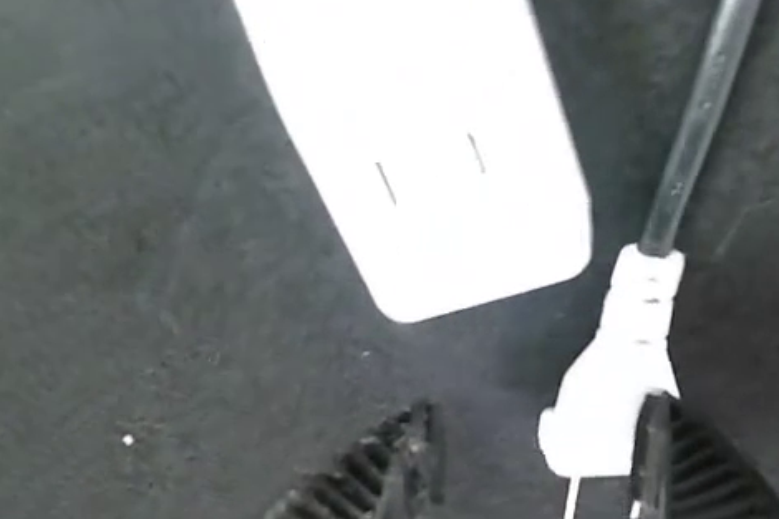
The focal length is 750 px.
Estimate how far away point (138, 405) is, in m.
0.143
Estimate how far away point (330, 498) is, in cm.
10.5
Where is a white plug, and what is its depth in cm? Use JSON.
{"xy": [625, 367], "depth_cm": 12.2}
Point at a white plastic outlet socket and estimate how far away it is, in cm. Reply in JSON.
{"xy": [396, 45], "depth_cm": 8.2}
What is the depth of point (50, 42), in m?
0.105
